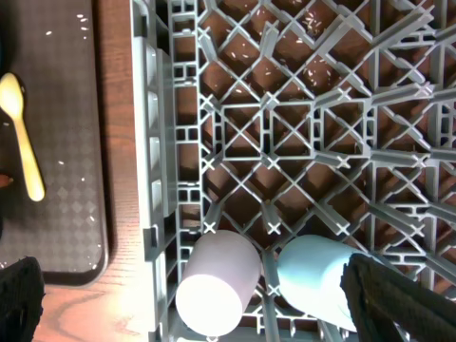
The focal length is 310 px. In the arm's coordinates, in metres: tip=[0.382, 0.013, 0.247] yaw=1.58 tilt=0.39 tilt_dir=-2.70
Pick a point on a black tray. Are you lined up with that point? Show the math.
Black tray: at (53, 228)
Where the gripper would land: (226, 185)
Gap right in the image ≈ -0.218 m
Gap up in the image ≈ -0.062 m
Image right, in the arm's axes = (cos(yaw), sin(yaw)) = (cos(1.58), sin(1.58)) = (-0.009, 1.000)
Image up, in the arm's axes = (-sin(yaw), cos(yaw)) = (-1.000, -0.009)
Move = gap right · image right + gap up · image up = -0.218 · (-0.009, 1.000) + (-0.062) · (-1.000, -0.009) = (0.064, -0.217) m
New position = tip + move = (0.382, 0.013) + (0.064, -0.217) = (0.446, -0.204) m
Length of the move = √(0.064² + (-0.217)²) = 0.226 m
Lined up (within 0.02 m)? 0.226 ≥ 0.02, so no
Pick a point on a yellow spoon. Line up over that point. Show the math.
Yellow spoon: at (9, 95)
Where the gripper would land: (226, 185)
Gap right in the image ≈ -0.261 m
Gap up in the image ≈ 0.103 m
Image right, in the arm's axes = (cos(yaw), sin(yaw)) = (cos(1.58), sin(1.58)) = (-0.009, 1.000)
Image up, in the arm's axes = (-sin(yaw), cos(yaw)) = (-1.000, -0.009)
Move = gap right · image right + gap up · image up = -0.261 · (-0.009, 1.000) + 0.103 · (-1.000, -0.009) = (-0.101, -0.262) m
New position = tip + move = (0.382, 0.013) + (-0.101, -0.262) = (0.281, -0.249) m
Length of the move = √((-0.101)² + (-0.262)²) = 0.281 m
Lined up before moving (within 0.02 m)? 0.281 ≥ 0.02, so no
